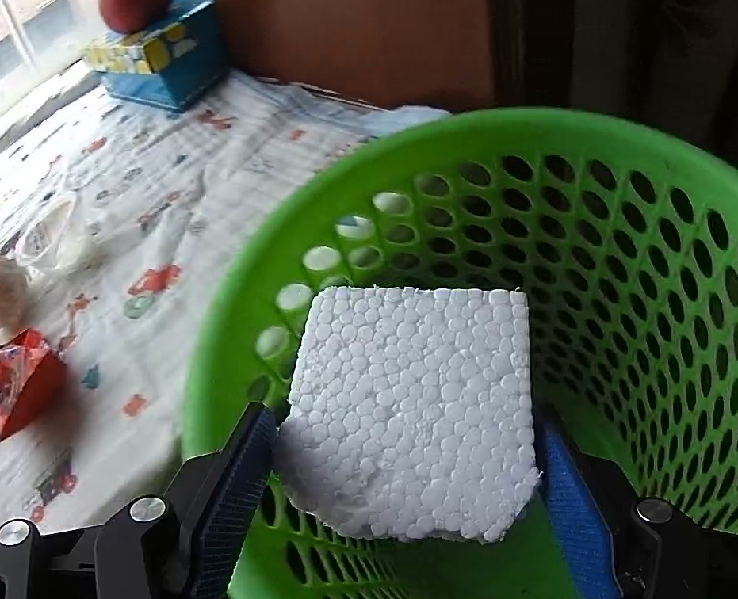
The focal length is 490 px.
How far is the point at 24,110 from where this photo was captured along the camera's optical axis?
0.59m

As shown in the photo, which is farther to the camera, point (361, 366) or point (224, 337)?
point (224, 337)

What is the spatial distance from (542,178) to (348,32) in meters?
0.18

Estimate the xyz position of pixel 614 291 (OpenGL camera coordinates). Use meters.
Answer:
(0.152, 0.005, -0.276)

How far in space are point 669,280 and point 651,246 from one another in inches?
0.91

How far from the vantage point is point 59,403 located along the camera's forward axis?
24.2cm

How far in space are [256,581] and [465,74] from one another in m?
0.29

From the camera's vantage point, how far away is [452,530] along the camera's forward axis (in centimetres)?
9.7

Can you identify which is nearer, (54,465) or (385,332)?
(385,332)

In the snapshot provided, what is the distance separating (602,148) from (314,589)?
0.767 ft

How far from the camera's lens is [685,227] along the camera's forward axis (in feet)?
0.70

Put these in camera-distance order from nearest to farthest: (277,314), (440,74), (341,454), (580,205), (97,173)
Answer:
(341,454) < (277,314) < (580,205) < (440,74) < (97,173)

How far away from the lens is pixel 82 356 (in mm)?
261

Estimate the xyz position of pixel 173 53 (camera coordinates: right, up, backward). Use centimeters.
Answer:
(-19.1, 23.2, -39.7)

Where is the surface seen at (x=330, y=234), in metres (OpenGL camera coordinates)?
(-0.018, 0.029, -0.222)

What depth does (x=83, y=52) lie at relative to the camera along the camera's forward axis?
0.48 meters

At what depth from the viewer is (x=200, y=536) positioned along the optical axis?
0.07m

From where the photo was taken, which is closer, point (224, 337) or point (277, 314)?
point (224, 337)

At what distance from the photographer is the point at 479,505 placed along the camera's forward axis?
9.8 cm

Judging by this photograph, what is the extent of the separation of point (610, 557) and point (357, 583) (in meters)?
0.15

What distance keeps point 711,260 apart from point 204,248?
293 mm

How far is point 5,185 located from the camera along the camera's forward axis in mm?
480

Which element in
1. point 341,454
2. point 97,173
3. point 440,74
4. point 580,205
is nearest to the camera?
point 341,454
